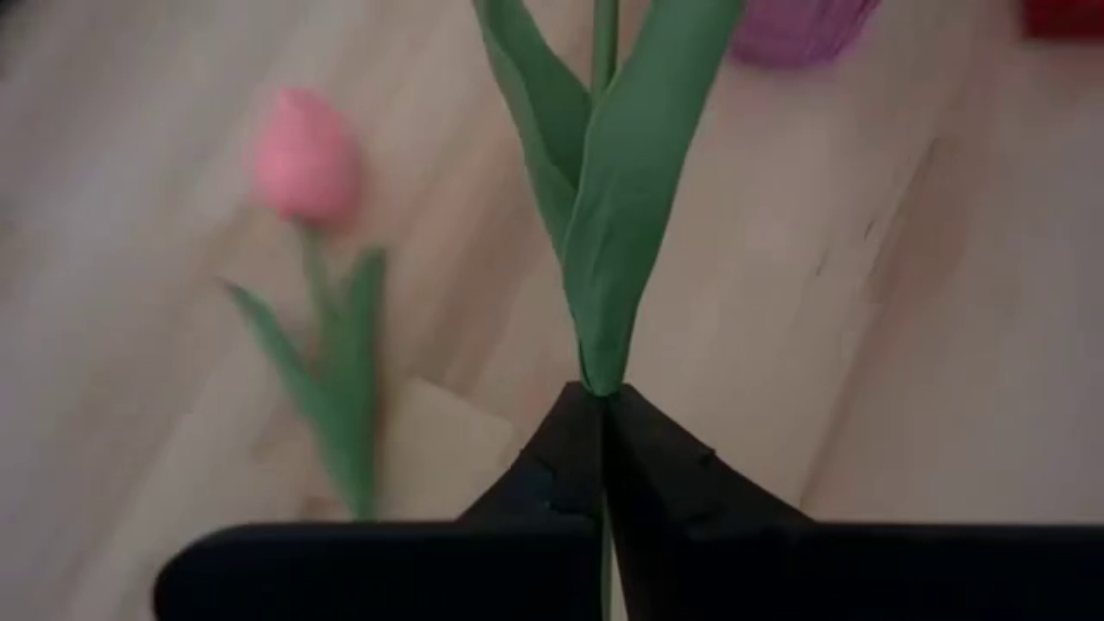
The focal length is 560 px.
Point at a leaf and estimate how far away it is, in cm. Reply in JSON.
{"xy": [652, 102], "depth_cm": 9.8}
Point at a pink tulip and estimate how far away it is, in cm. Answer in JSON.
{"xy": [307, 154], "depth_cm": 19.8}
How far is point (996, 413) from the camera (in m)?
0.182
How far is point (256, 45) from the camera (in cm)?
23.8
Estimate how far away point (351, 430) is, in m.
0.196
